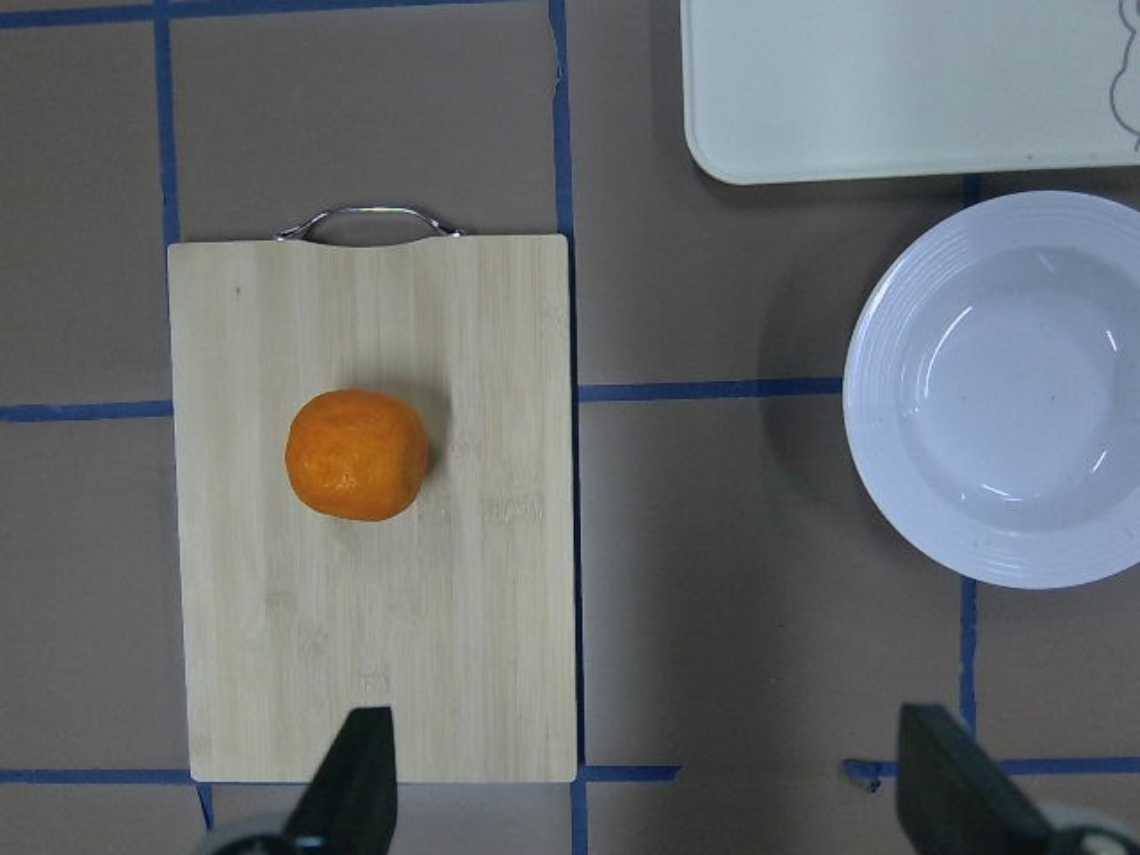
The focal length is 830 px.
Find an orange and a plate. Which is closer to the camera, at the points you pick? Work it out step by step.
Orange: pixel (358, 444), depth ≈ 42.9 cm
Plate: pixel (991, 374), depth ≈ 48.8 cm
Comparison: 42.9 < 48.8
Answer: orange
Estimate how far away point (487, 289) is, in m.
0.48
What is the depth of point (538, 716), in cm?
50.1
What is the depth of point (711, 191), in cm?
49.0
